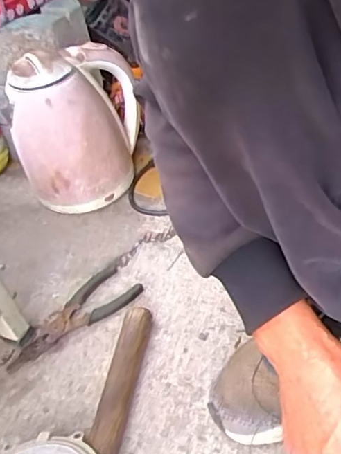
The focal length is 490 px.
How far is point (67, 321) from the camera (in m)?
0.604
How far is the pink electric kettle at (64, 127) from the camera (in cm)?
73.9
